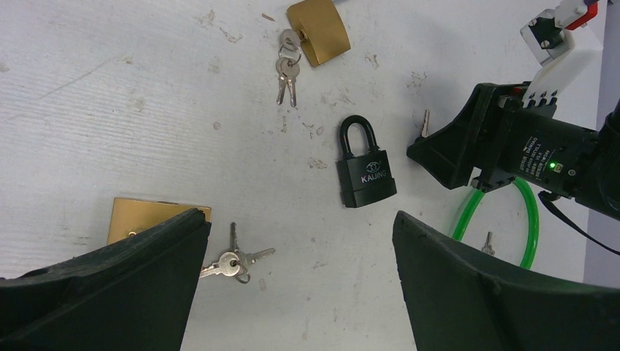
1. What's the depth to point column 469, row 15 (m)? No need to be exact. Answer in JSON.
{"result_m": 0.43}
2. For this image, is point column 428, row 85 less than 0.9 m away from the camera? Answer in JSON.
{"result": true}
3. Checking: how far is point column 238, row 248 from my camera right now (m)? No need to be exact. Answer in JSON.
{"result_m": 0.27}
4. How far away does point column 496, row 268 sit from the point where this was shot (m)? No need to be exact. Answer in JSON.
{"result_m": 0.08}
5. Work out how far point column 238, row 248 is from point column 526, row 92. Give it in m. No need to be exact. Answer in JSON.
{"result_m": 0.28}
6. What's the z-distance of point column 507, row 64 from the camera (m)? No need to be exact. Answer in JSON.
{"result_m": 0.47}
7. Less than 0.4 m between the lens and point column 174, row 21? Answer in JSON.
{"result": true}
8. What's the distance to point column 526, row 92 from the camera position (m)? No need to be exact. Answer in JSON.
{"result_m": 0.27}
